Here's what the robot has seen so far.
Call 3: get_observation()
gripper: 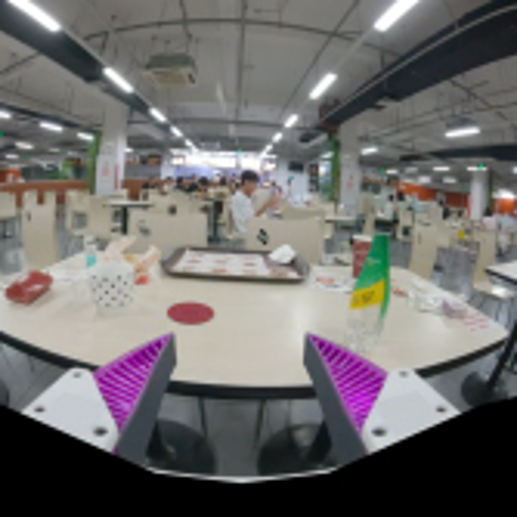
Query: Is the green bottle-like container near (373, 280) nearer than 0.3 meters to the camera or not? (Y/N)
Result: N.
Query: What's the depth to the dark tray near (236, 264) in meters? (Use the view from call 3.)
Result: 0.81 meters.
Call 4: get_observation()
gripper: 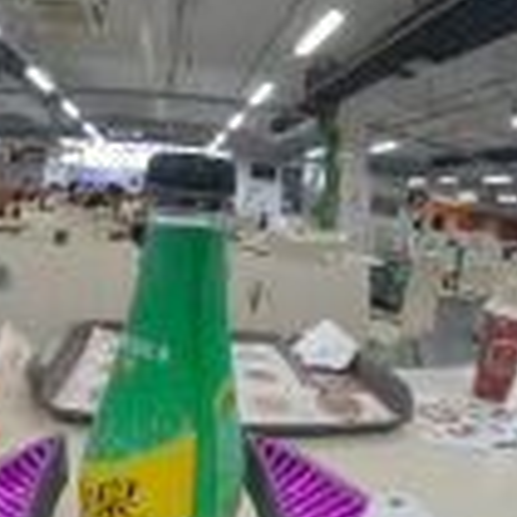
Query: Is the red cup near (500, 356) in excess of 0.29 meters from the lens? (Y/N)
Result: Y.
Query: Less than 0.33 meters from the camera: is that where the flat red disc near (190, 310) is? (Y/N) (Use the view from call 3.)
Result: N.
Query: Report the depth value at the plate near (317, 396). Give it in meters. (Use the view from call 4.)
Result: 0.47 meters.
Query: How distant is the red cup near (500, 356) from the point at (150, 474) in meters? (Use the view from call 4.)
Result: 0.54 meters.
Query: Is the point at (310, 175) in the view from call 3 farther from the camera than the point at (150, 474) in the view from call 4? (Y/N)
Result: Y.
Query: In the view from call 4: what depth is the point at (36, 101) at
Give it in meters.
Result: 6.30 meters.
